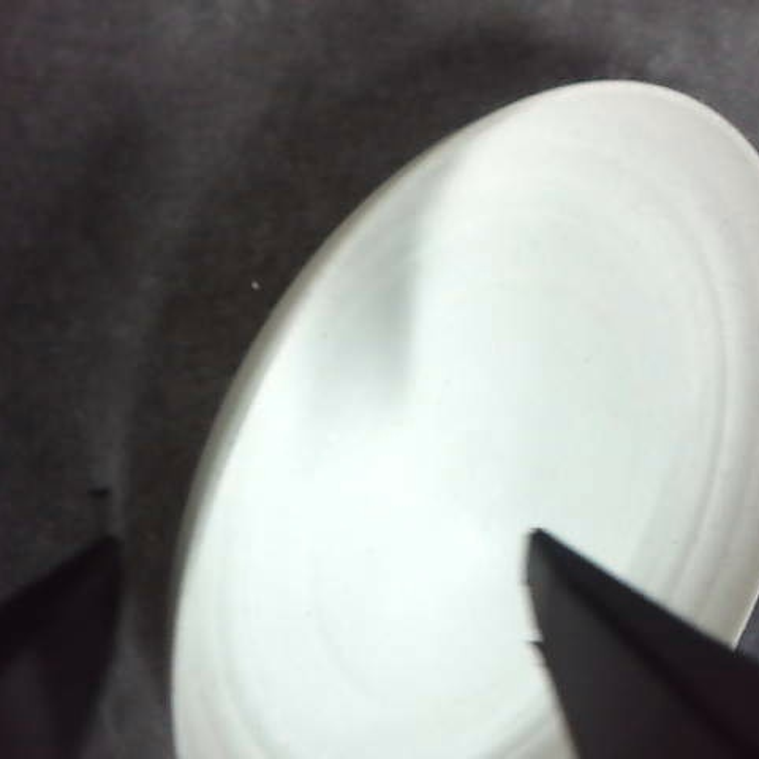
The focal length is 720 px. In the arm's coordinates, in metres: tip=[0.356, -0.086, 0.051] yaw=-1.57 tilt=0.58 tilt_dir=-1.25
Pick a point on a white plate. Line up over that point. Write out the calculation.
White plate: pixel (552, 332)
Where the gripper would land: (268, 510)
Error right in the picture ~ 0.085 m
Error up in the picture ~ 0.030 m
Picture right, in the arm's axes = (cos(yaw), sin(yaw)) = (cos(-1.57), sin(-1.57)) = (0.001, -1.000)
Picture up, in the arm's axes = (-sin(yaw), cos(yaw)) = (1.000, 0.001)
Move = error right * picture right + error up * picture up = 0.085 * (0.001, -1.000) + 0.030 * (1.000, 0.001) = (0.030, -0.085) m
New position = tip + move = (0.356, -0.086) + (0.030, -0.085) = (0.386, -0.171) m
Distance to move = sqrt(0.030**2 + (-0.085)**2) = 0.090 m
Lined up before the move (within 0.02 m)? 0.090 >= 0.02, so no
